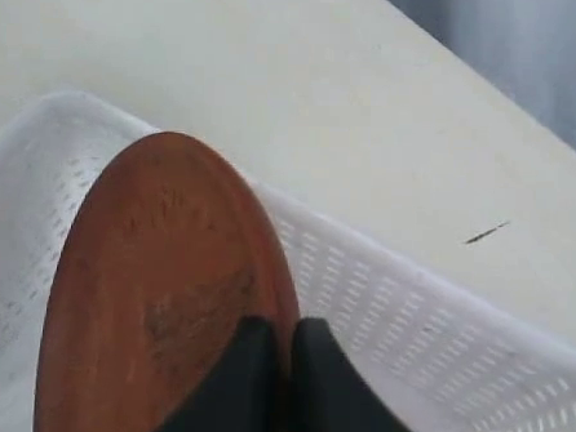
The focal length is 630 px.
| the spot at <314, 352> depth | 101 millimeters |
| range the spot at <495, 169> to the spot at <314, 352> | 246 millimeters |
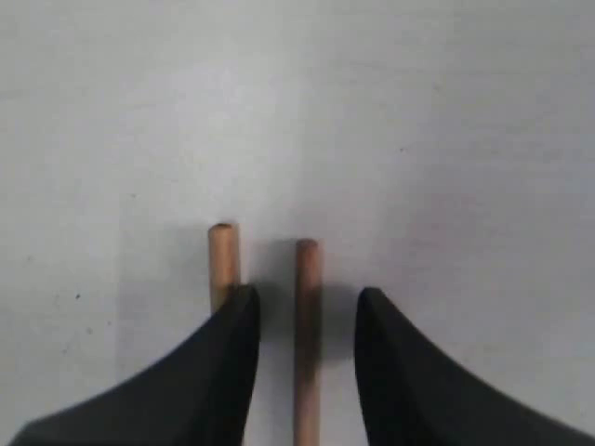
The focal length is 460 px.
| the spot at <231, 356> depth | 84 millimeters |
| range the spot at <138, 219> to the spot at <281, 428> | 71 millimeters |
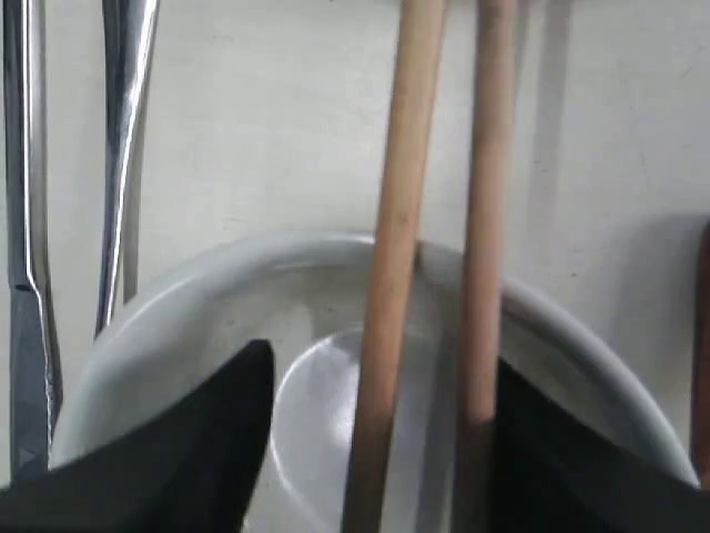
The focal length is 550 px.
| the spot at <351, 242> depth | 100 millimeters |
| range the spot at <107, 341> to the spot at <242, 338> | 39 millimeters |
